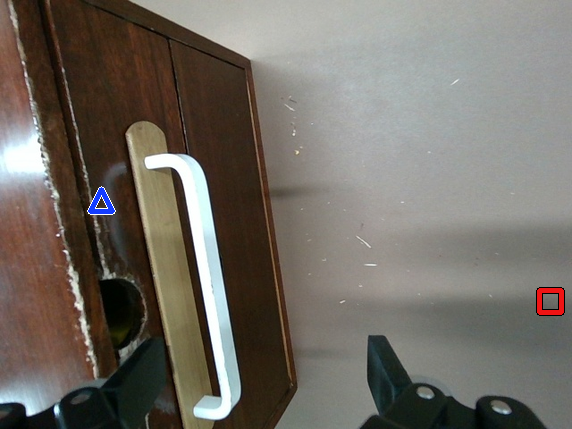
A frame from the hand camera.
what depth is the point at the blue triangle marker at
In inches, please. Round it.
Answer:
Depth: 7 in.
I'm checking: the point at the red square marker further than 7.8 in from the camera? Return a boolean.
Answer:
true
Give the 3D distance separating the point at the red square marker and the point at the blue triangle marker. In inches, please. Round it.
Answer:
Roughly 13 in in a straight line.
